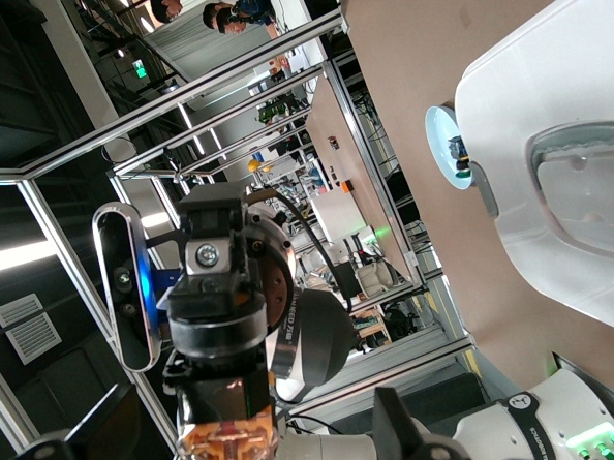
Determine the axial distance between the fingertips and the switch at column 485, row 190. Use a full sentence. Along the gripper's pointing direction, the switch at column 485, row 190 lies ahead of the fingertips by 25.7 centimetres.
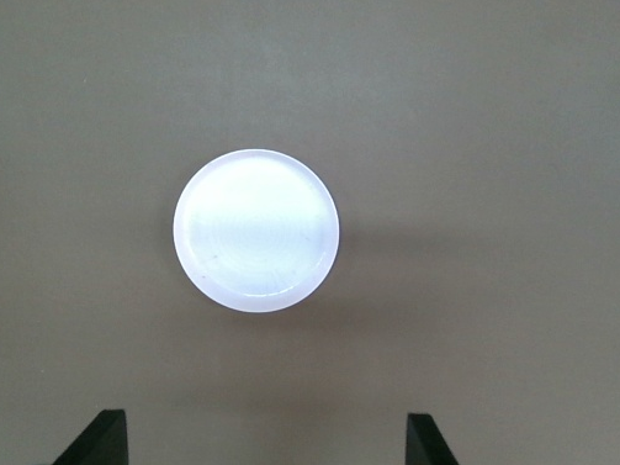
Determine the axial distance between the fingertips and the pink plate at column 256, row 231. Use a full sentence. Along the gripper's pointing direction, the pink plate at column 256, row 231 lies ahead of the fingertips by 38.9 centimetres.
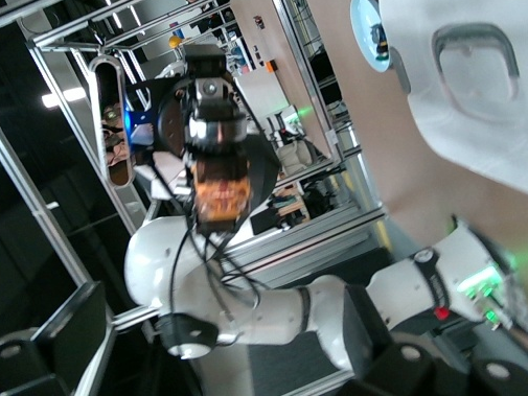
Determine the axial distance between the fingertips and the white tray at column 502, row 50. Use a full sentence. Along the gripper's pointing direction, the white tray at column 502, row 50 lies ahead of the fingertips by 17.2 centimetres.
